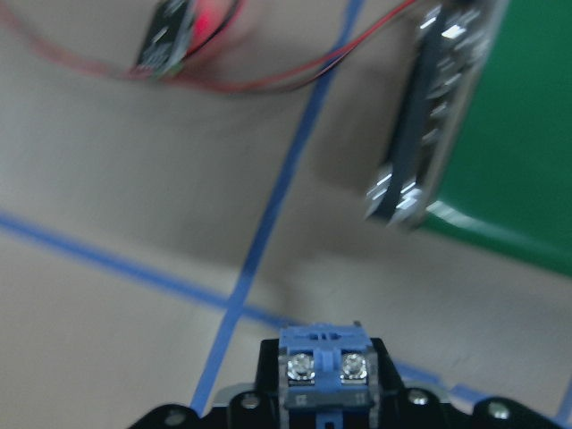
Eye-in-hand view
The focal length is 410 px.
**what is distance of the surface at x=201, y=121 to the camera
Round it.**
28 centimeters.

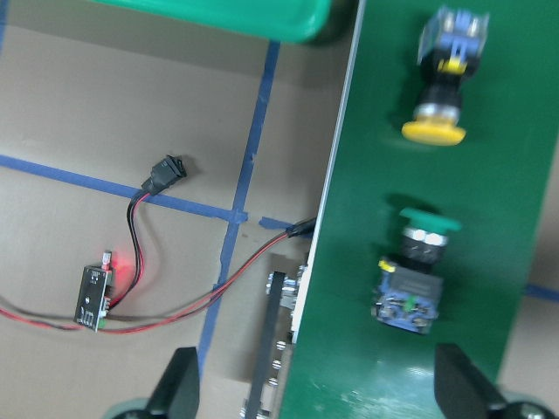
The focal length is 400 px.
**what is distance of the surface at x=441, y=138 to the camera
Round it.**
28 centimeters.

